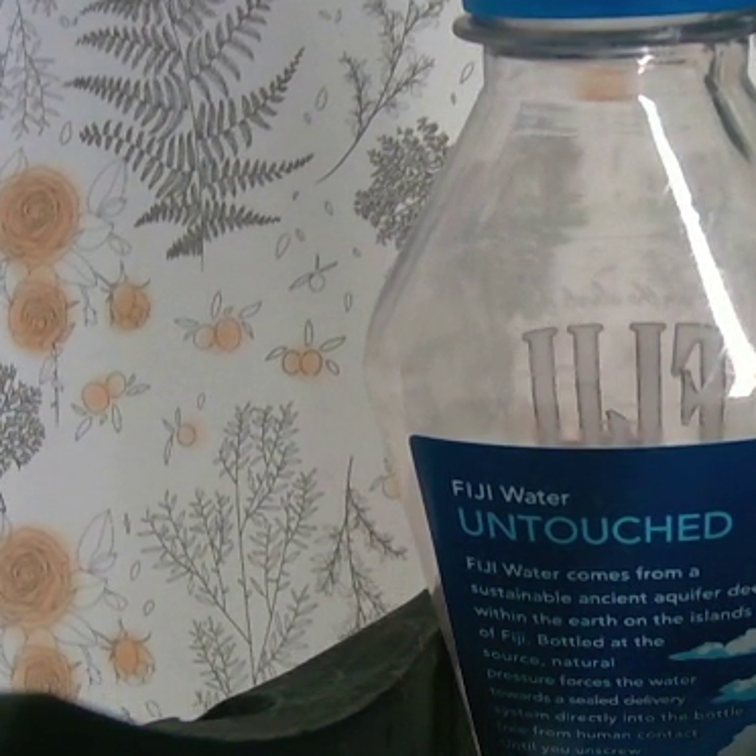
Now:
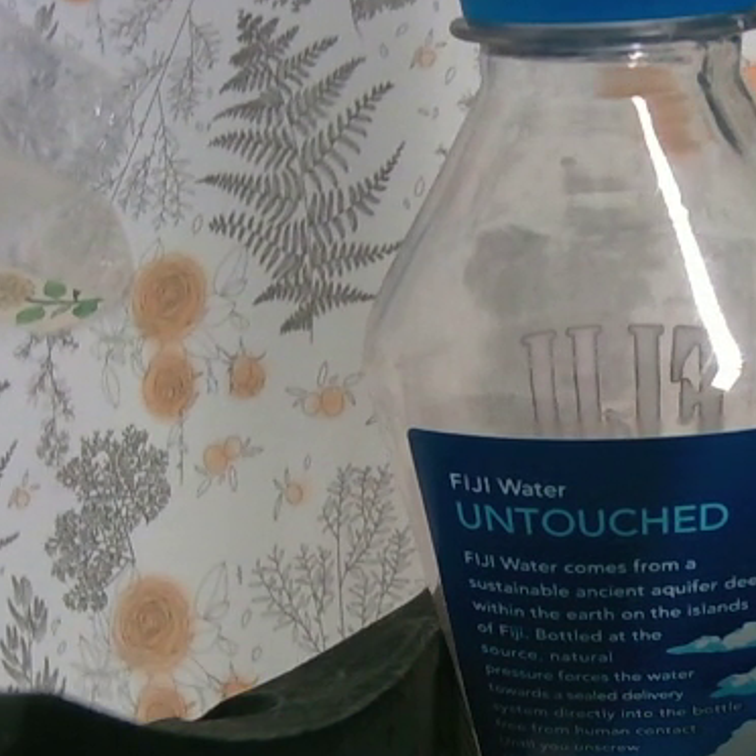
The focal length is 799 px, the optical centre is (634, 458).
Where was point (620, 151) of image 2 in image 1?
moved
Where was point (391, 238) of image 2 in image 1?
[290, 155]
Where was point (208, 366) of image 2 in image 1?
[84, 295]
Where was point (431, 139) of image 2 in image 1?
[335, 46]
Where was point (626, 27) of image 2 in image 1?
moved
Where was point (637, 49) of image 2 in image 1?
moved
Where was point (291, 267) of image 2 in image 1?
[177, 185]
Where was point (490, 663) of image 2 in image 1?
on the gripper
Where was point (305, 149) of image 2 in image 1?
[190, 52]
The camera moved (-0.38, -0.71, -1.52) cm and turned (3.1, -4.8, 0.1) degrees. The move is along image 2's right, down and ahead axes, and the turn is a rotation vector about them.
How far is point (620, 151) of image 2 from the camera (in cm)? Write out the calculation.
Same point in image 1: it moved, so can't triangulate
Depth by eye ≈ 7.3 cm
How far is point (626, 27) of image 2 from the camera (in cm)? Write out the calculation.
Same point in image 1: it moved, so can't triangulate
Depth by eye ≈ 6.8 cm
